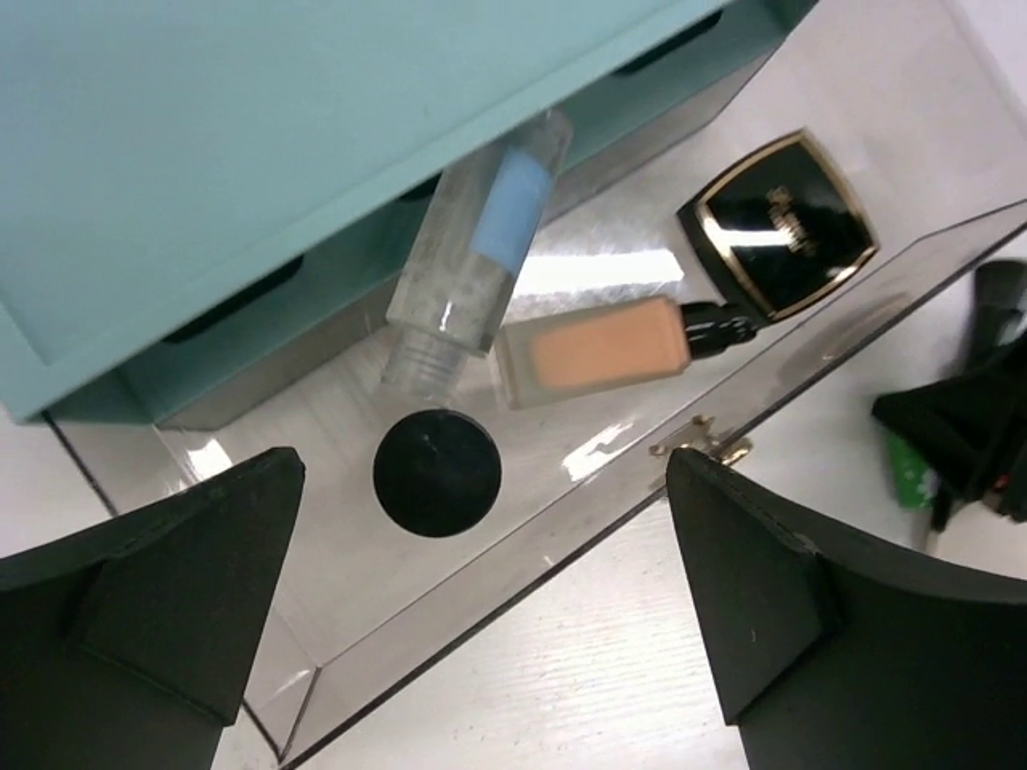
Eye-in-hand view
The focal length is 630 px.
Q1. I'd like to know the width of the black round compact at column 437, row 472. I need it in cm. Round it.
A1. 4cm

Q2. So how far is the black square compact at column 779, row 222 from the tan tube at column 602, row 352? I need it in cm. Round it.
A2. 10cm

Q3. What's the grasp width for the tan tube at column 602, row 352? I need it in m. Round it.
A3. 0.03m

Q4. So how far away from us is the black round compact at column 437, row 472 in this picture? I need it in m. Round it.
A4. 0.22m

